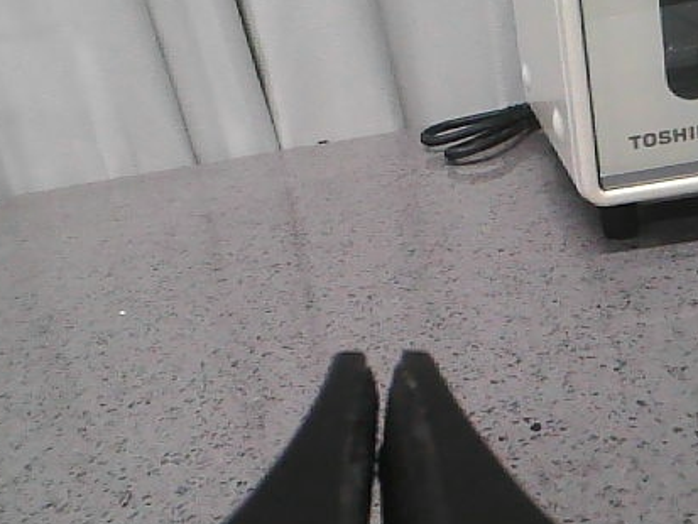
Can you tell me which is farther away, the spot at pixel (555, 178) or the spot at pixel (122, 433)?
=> Probably the spot at pixel (555, 178).
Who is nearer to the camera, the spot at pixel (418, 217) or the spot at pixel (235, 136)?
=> The spot at pixel (418, 217).
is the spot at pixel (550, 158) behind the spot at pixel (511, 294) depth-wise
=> yes
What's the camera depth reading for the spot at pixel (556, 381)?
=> The depth is 30.8 cm.
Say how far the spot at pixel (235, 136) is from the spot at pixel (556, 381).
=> About 43.9 cm apart.
